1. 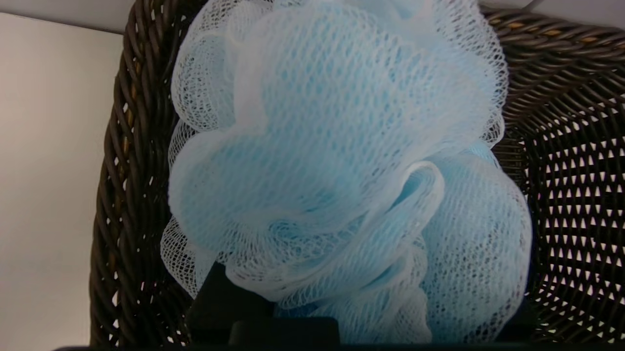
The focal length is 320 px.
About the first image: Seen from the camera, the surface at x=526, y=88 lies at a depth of 20.3 centimetres.
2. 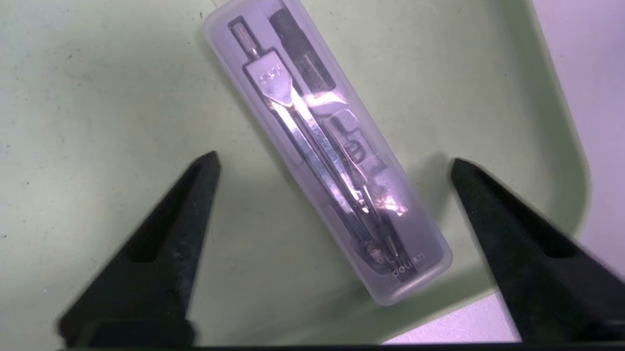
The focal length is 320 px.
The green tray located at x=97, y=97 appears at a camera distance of 12.2 centimetres.
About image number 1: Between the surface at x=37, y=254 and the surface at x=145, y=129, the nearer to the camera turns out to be the surface at x=145, y=129.
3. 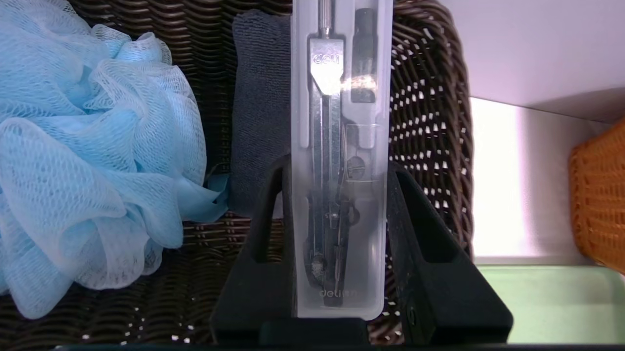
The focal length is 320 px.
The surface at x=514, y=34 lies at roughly 23.0 centimetres from the camera.
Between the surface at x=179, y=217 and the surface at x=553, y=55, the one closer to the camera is the surface at x=179, y=217.
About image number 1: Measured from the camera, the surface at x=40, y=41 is 23.2 centimetres away.
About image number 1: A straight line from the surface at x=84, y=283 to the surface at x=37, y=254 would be 3.7 centimetres long.
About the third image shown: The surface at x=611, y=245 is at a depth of 29.9 centimetres.
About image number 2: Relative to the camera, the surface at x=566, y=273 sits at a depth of 7.0 centimetres.
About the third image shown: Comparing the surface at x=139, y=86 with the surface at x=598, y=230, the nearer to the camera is the surface at x=139, y=86.
